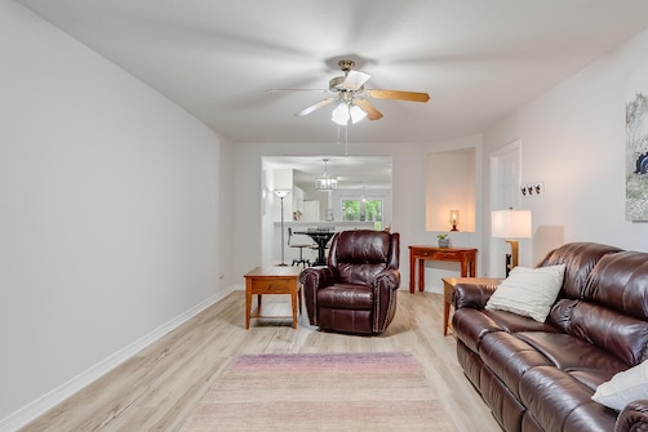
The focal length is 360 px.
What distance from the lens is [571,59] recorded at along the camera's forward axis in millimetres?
2721

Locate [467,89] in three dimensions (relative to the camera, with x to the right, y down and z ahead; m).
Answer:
(1.40, -1.22, 3.41)

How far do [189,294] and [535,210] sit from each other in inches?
158

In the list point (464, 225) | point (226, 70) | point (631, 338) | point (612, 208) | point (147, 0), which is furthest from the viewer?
point (464, 225)

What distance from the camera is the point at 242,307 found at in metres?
4.78

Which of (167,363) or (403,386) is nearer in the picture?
(403,386)

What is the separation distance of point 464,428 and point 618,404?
982mm

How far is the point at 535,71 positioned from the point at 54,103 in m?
3.61

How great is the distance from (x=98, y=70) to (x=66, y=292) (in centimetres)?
166

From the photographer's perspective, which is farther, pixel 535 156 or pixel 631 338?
pixel 535 156

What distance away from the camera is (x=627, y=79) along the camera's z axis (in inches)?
93.9

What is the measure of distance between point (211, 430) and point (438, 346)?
2.09 metres

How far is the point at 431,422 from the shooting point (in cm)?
202

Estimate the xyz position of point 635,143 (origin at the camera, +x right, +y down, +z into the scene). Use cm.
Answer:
(207, -48, 228)

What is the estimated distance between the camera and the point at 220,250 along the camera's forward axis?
536cm

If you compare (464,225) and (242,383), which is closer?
(242,383)

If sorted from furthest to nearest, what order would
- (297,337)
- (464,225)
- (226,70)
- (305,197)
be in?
(305,197) → (464,225) → (297,337) → (226,70)

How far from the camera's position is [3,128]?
2.09 metres

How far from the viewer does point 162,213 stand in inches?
148

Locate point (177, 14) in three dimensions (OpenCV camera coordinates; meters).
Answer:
(-0.89, -1.23, 2.24)

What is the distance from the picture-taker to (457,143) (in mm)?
5423

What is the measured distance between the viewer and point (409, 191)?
583 cm

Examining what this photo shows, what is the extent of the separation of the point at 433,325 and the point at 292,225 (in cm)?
541
